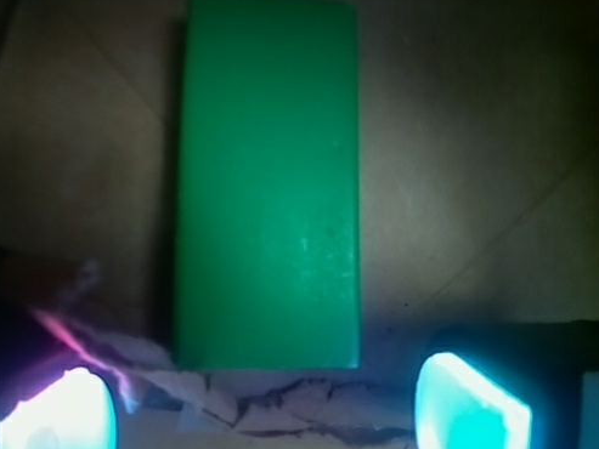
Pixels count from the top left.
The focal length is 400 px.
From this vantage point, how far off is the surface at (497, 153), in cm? 11.6
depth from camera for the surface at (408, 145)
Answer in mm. 110
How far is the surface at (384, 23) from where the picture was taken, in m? 0.110
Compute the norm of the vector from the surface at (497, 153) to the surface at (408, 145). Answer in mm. 27
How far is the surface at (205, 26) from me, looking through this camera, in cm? 8.7
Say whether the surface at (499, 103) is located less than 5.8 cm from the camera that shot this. no
